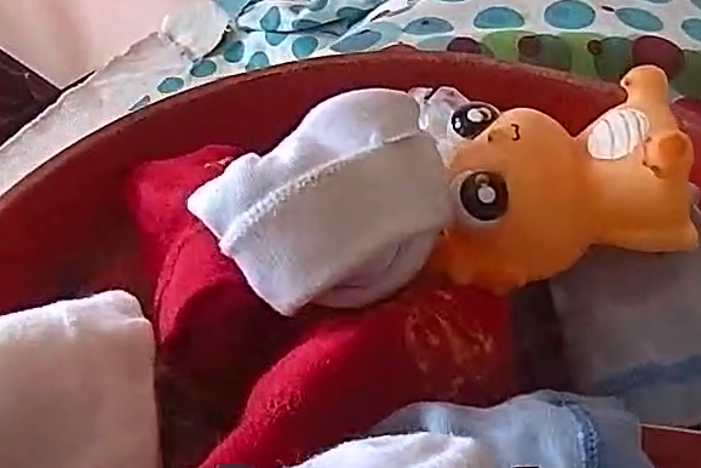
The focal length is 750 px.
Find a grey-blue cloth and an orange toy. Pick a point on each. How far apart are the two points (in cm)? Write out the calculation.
Grey-blue cloth: pixel (665, 335), depth ≈ 19.6 cm
Orange toy: pixel (536, 193), depth ≈ 18.5 cm
Offset across the image ≈ 5.4 cm
Depth offset = 19.6 − 18.5 = 1.1 cm
Distance = √(offset across the image² + depth offset²) = √(5.4² + 1.1²) = 5.5 cm
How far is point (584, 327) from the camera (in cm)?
20.5
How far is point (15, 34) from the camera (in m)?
1.266
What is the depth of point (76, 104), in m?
0.586
